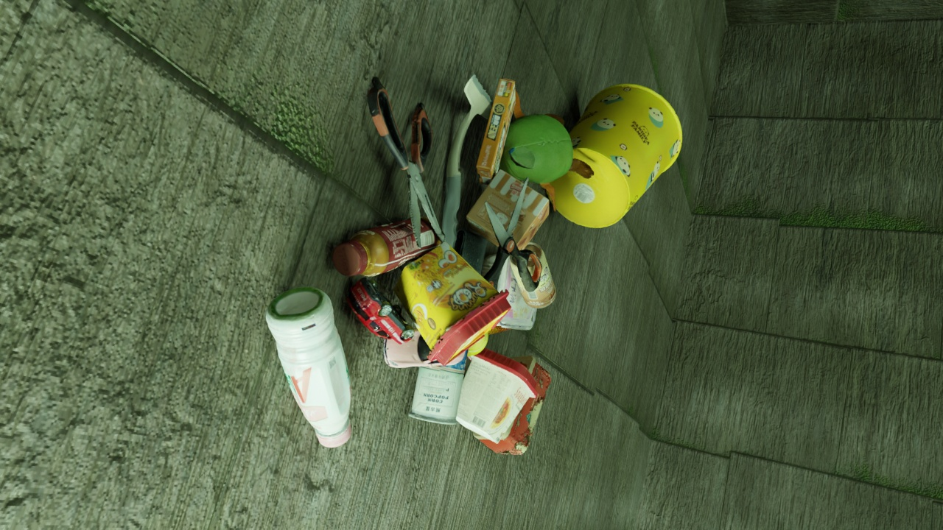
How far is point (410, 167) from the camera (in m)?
0.85
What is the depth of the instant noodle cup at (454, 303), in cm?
88.6
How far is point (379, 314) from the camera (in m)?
0.83
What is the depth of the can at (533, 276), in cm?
113.6
